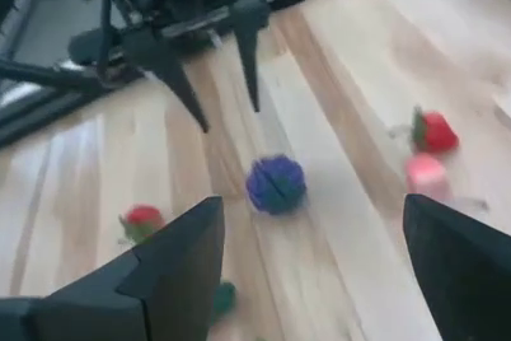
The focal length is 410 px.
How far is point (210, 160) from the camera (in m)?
0.43
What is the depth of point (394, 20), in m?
0.47
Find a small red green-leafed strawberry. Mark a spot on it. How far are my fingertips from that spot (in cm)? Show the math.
Where the fingertips would meet: at (317, 210), depth ≈ 10.9 cm
Small red green-leafed strawberry: at (143, 222), depth ≈ 37.2 cm
Forward = object depth - fingertip depth = 37.2 - 10.9 = 26.3 cm
Right of the fingertips ≈ -13.2 cm
Down from the fingertips ≈ 5.6 cm
Straight-line distance = √(forward² + right² + down²) = √(26.3² + (-13.2)² + 5.6²) = 30.0 cm
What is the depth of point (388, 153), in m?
0.35
